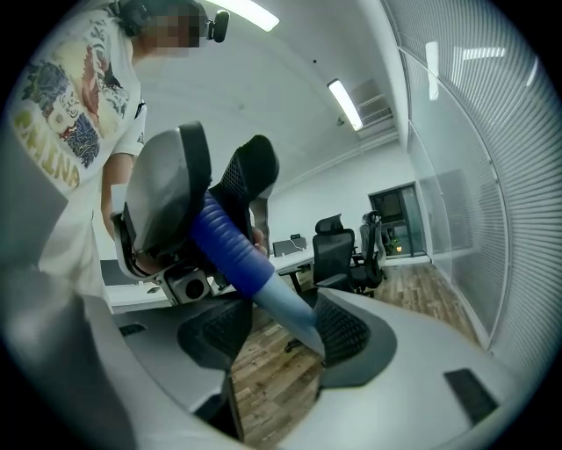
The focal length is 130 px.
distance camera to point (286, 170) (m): 4.49
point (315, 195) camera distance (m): 4.00
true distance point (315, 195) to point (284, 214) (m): 1.40
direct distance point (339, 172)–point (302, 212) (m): 1.69
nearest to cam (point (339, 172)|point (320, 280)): point (320, 280)
